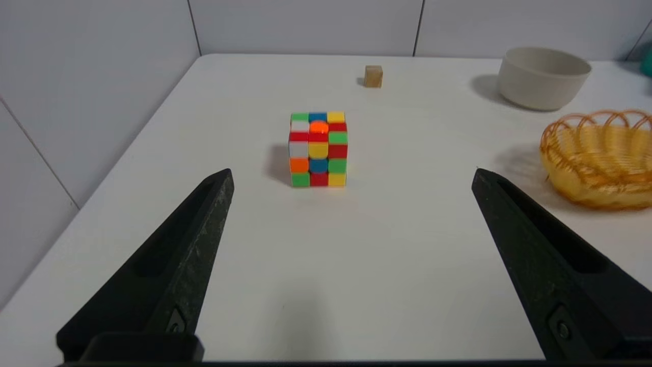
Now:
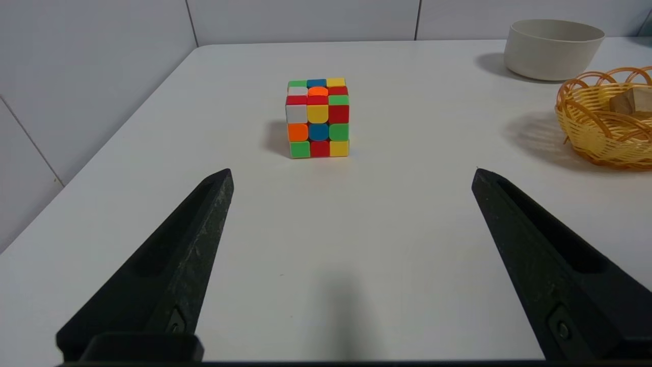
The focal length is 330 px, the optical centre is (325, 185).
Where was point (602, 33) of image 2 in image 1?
[589, 68]
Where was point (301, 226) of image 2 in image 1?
[300, 259]
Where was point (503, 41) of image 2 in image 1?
[498, 62]
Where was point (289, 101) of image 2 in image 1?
[291, 137]
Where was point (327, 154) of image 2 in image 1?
[325, 184]
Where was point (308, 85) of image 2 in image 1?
[310, 120]
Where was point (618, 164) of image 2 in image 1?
[591, 205]
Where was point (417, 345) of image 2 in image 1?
out of view
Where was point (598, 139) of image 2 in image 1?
[575, 181]
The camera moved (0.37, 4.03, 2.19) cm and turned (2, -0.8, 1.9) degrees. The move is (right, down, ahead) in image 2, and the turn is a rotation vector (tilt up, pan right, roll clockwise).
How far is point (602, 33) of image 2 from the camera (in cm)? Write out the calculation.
In image 1: (589, 68)
Lens distortion: small
With the camera's turn undone = (589, 68) rotated by (-2, 0.8, -1.9) degrees = (590, 71)
Shift in y = 71 - 33 = 38 px
Pixels from centre = 71 - 185 = -114 px
Depth = (focal length * move down - pixels from centre * move ahead) / shift = (330 * 4.03 - (-114) * 2.19) / 38 = (1329.9 - (-249.66)) / 38 = 1579.56 / 38 = 41.6 cm
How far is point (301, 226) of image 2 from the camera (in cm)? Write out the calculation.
In image 1: (300, 259)
Lens distortion: small
With the camera's turn undone = (300, 259) rotated by (-2, 0.8, -1.9) degrees = (307, 272)
Shift in y = 272 - 226 = 46 px
Pixels from centre = 272 - 185 = 87 px
Depth = (focal length * move down - pixels from centre * move ahead) / shift = (330 * 4.03 - 87 * 2.19) / 46 = (1329.9 - 190.53) / 46 = 1139.37 / 46 = 24.8 cm
